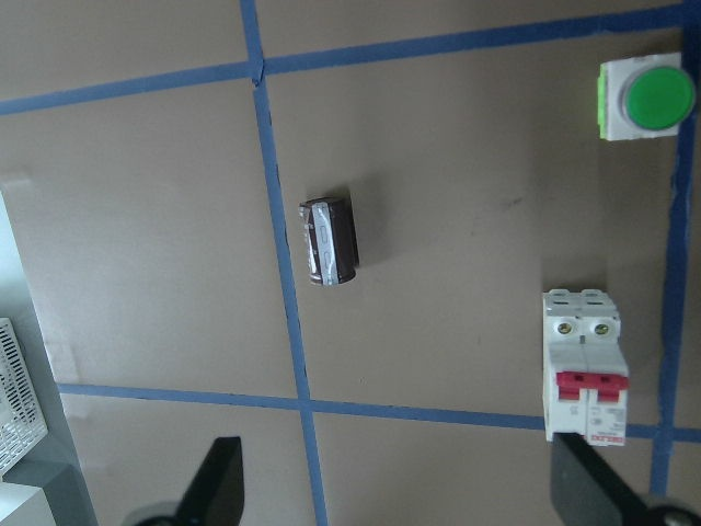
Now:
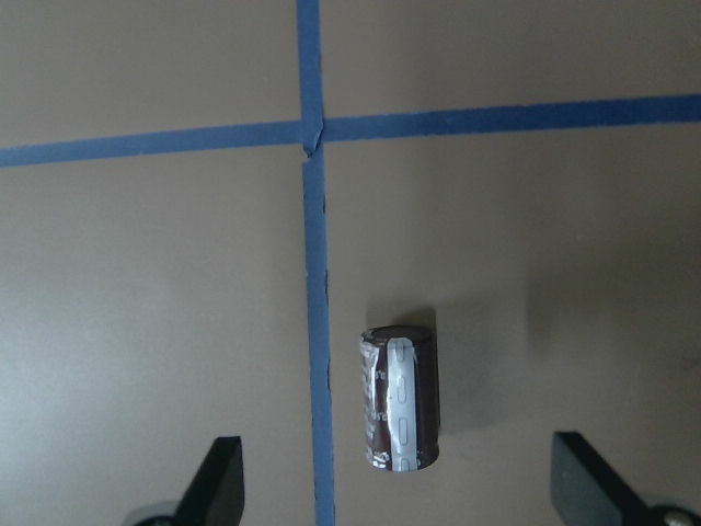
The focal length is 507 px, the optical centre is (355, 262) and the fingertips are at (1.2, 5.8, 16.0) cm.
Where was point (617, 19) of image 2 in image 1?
out of view
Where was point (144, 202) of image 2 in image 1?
[150, 126]
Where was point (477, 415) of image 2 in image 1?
[380, 252]
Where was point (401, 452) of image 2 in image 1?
[327, 272]
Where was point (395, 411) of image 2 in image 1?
[321, 248]
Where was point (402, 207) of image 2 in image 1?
[321, 117]
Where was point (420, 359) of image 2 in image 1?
[334, 215]
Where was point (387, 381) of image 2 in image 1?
[314, 230]
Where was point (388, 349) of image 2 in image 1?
[312, 209]
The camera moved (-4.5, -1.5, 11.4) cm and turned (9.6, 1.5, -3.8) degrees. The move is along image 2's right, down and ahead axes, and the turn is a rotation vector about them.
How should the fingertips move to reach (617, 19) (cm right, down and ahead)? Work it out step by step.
Match in image 1: out of view, so can't triangulate
Depth by eye ≈ 18.2 cm
Right of the camera = (x - centre x) * depth / focal length = (617 - 355) * 18.2 / 507 = 9.4 cm
Down from the camera = (y - centre y) * depth / focal length = (19 - 262) * 18.2 / 507 = -8.7 cm
Offset = (right, down, depth) - fingertips = (9.4, -8.7, 18.2) - (1.2, 5.8, 16.0) = (8.2, -14.5, 2.2) cm
Between the fingers? no
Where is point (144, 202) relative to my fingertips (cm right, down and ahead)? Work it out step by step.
Match in image 1: (150, 126)
Lens distortion: small
Without the rotation = (150, 126) rotated by (-9.6, -1.5, 3.8) degrees = (148, 200)
Shift in x = 148 - 144 = 4 px, too small to triangulate
Depth by eye ≈ 24.2 cm
Right of the camera = (x - centre x) * depth / focal length = (144 - 355) * 24.2 / 507 = -10.1 cm
Down from the camera = (y - centre y) * depth / focal length = (202 - 262) * 24.2 / 507 = -2.9 cm
Offset = (right, down, depth) - fingertips = (-10.1, -2.9, 24.2) - (1.2, 5.8, 16.0) = (-11.3, -8.7, 8.2) cm
Between the fingers? no
